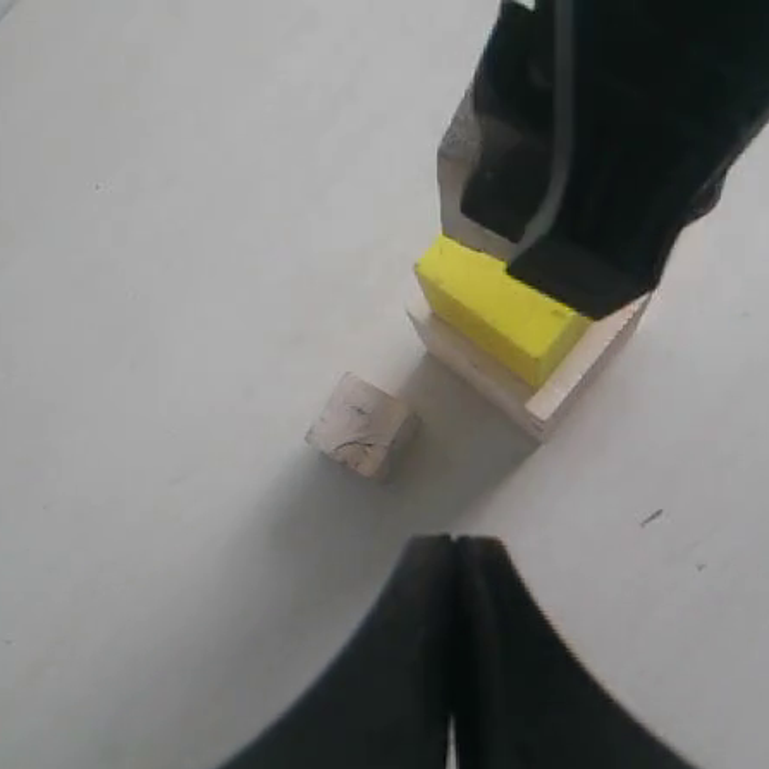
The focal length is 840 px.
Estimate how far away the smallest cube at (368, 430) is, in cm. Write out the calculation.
Physical size ≈ 4.2 cm
Endpoints: (327, 406), (401, 450)
Size in the image = √((401 − 327)² + (450 − 406)²) = 86 px
Distance from the camera = focal length × physical size ÷ size in the image = 840 × 4.2 ÷ 86 = 41.0 cm
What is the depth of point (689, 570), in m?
0.417
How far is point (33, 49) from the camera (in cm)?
50.9
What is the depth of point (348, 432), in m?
0.406
